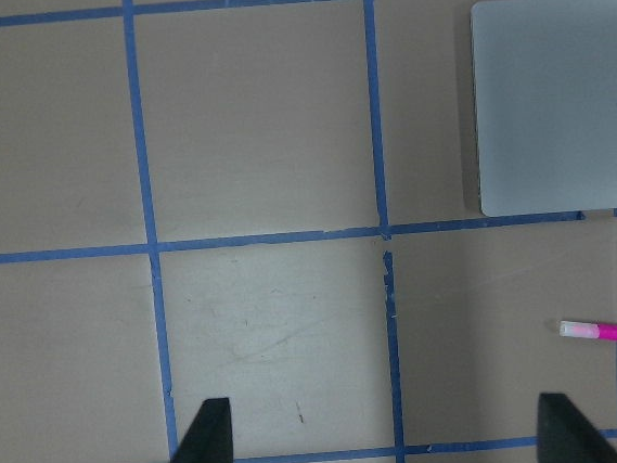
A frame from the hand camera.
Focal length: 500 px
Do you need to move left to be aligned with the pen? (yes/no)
no
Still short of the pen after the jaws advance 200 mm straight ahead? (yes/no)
yes
